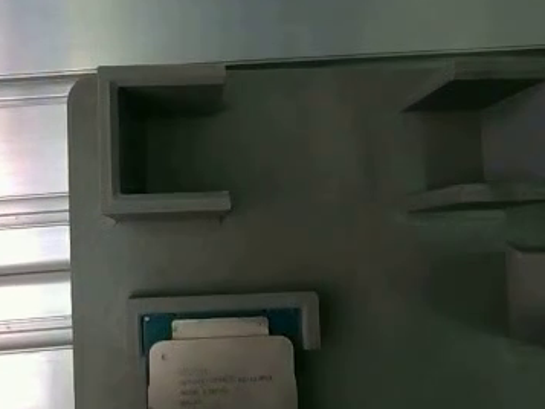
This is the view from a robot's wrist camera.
Prompt: How far is the spot at pixel [309, 156] away from the spot at pixel [341, 3], in mm? No need to be exact.
Response: 55 millimeters

Prompt: Give me the range from the camera to the spot at pixel [309, 156]. Give it in mm. No need to be exact.
Response: 197 millimeters

Prompt: Can you tell how far the spot at pixel [341, 3] is from the camera, in mm? No need to be exact.
Response: 208 millimeters

Prompt: Let me know the depth of the spot at pixel [26, 80]. Give it in mm. No need to be exact.
Response: 191 millimeters

Prompt: Quick check: how far is the spot at pixel [14, 383] from the spot at pixel [341, 183], in mm? No need to be exact.
Response: 123 millimeters

Prompt: does the spot at pixel [341, 183] sit further than 330 millimeters away from the lens
Response: no

Prompt: camera to the spot at pixel [14, 383] distance pls
Give it in mm. No need to be exact.
Response: 184 millimeters

